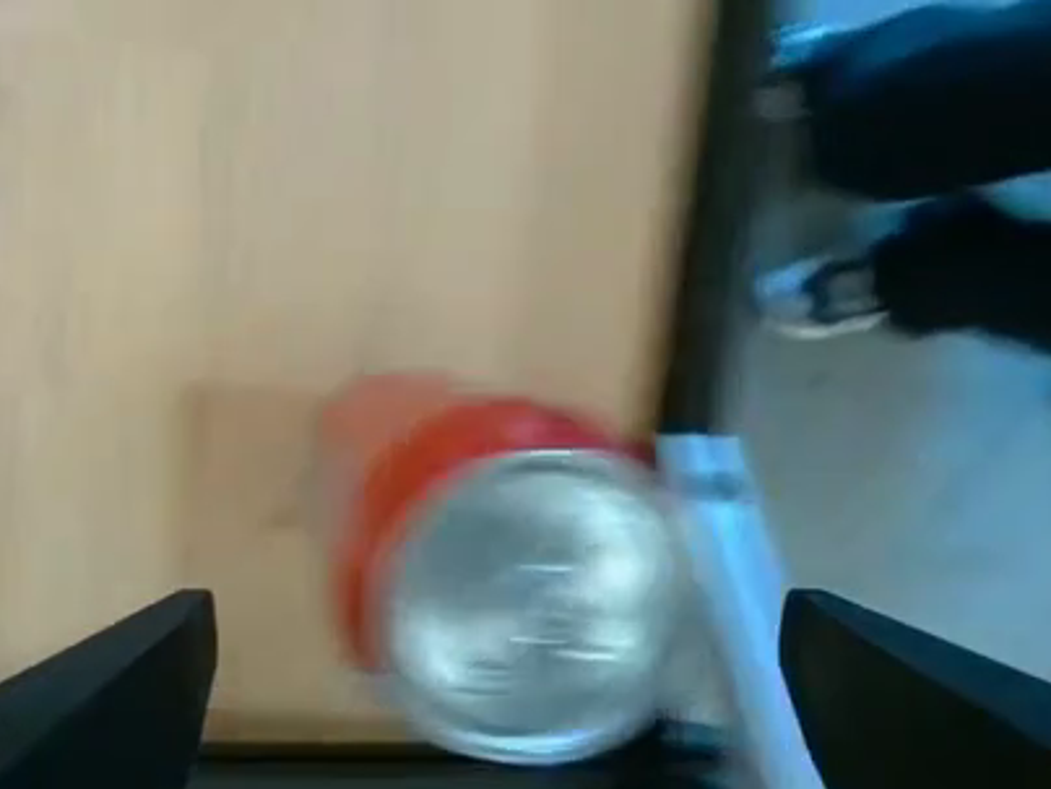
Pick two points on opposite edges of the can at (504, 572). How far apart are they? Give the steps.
Actual span ≈ 7.0 cm
Edge pixels: (504, 397), (504, 761)
Span in pixels = 761 - 397 = 364 px
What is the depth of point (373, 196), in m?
0.25
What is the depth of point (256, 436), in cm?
25.3
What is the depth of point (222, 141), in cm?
23.5
